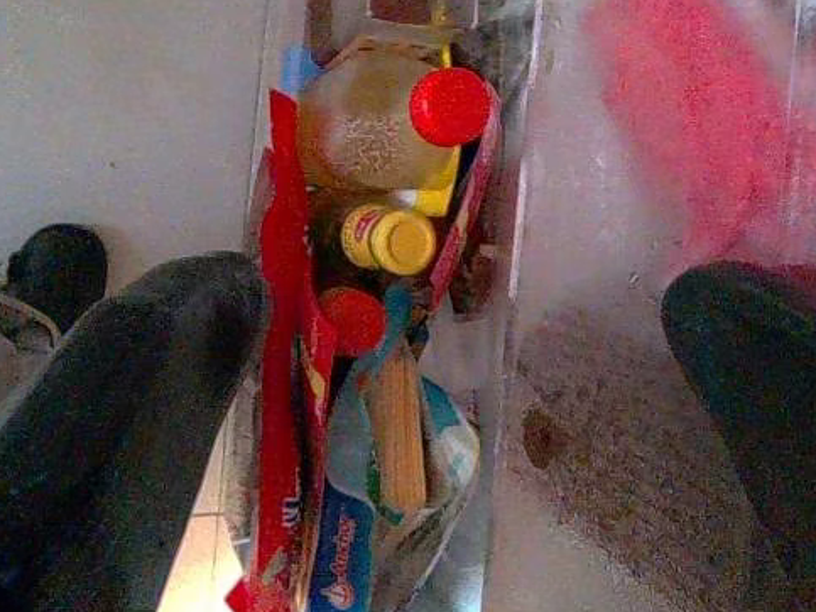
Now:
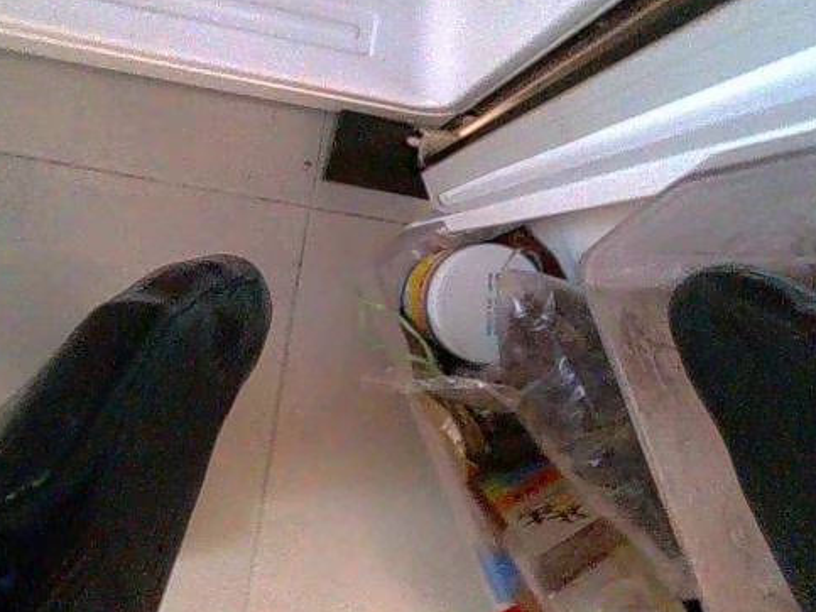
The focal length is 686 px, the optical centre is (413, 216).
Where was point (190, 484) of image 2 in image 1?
on the gripper
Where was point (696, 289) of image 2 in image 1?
on the gripper
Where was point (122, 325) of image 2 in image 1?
on the gripper
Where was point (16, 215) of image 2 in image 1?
out of view
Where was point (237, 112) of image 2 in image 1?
out of view
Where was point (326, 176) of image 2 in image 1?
out of view
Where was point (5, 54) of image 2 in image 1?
out of view
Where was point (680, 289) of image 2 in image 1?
on the gripper
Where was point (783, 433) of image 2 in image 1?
on the gripper
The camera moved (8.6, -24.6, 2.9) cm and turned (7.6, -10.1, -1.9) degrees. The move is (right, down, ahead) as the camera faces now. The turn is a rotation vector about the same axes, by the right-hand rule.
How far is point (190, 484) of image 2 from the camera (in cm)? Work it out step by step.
Match in image 1: it moves with the camera, so can't triangulate
Depth by eye ≈ 7.9 cm
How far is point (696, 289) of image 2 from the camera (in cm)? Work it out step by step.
Match in image 1: it moves with the camera, so can't triangulate
Depth by eye ≈ 10.0 cm
